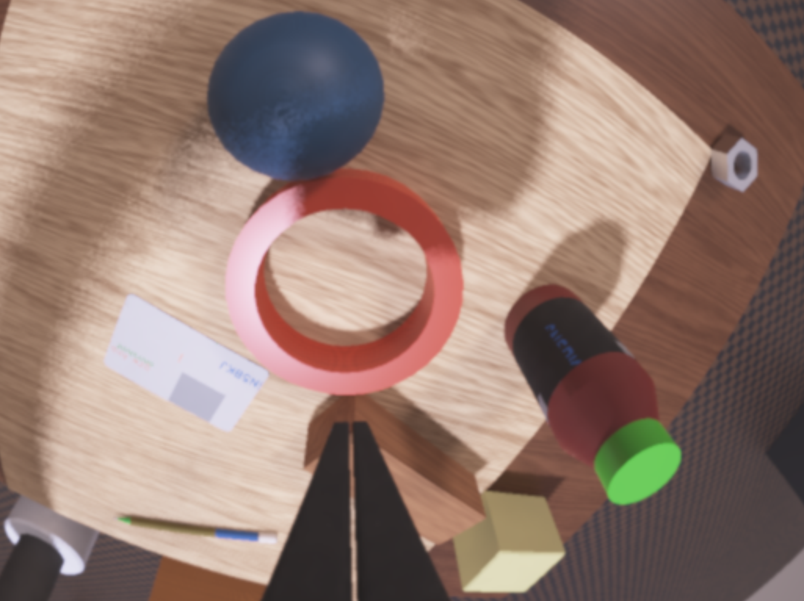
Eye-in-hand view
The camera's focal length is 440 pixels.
In the left-right direction, the block at (508, 543) is displaced from the claw by 3.9 inches right.
Taken left-right from the claw, the block at (412, 465) is located 1.3 inches right.
Measured along the approach axis, the fingertips are short of the ball at (295, 96) by 1.3 inches.
Laterally, the ball at (295, 96) lies away from the gripper tips by 0.6 inches left.
Distance from the fingertips to the bottle at (591, 392): 3.4 inches.
To point right at the nut at (742, 163), I need to shift 8.4 inches right and 3.5 inches up.
